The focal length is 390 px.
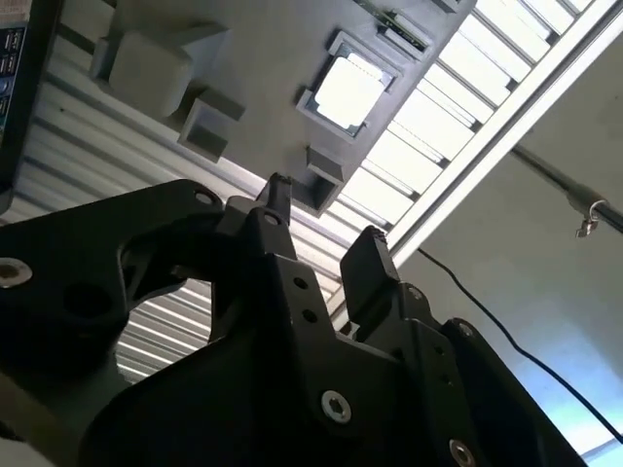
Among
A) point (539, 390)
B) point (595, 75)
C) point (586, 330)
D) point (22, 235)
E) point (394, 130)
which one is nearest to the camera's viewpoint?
point (22, 235)

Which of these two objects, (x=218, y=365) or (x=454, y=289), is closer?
(x=218, y=365)

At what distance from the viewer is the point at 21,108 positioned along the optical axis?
29.5 cm

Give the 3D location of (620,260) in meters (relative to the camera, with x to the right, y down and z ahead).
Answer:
(1.163, 0.103, 1.429)

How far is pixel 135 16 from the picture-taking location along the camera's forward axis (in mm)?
275

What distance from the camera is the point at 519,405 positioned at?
0.090 m

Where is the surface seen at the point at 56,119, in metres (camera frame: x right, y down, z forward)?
(-0.211, -0.095, 0.317)

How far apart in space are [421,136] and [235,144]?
0.160 metres

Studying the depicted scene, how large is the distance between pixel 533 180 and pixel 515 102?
43.12 inches

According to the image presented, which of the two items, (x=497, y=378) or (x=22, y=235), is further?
(x=497, y=378)

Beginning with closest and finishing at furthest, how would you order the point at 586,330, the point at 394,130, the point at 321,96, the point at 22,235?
1. the point at 22,235
2. the point at 321,96
3. the point at 394,130
4. the point at 586,330

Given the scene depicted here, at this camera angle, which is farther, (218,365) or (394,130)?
(394,130)

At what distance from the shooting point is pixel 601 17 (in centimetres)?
28.4

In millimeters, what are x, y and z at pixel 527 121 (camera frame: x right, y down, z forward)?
(183, -95, 323)

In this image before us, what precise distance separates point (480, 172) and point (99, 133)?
1.099 ft

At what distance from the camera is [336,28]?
0.280 metres

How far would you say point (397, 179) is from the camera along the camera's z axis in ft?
1.157

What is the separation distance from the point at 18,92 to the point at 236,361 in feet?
1.065

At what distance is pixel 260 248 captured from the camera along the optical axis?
0.095 meters

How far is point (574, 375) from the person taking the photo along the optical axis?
1.785 metres

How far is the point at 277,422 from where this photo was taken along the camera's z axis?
0.207 ft

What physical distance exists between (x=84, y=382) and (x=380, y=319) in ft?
0.254

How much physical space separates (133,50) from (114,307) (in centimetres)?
13.8
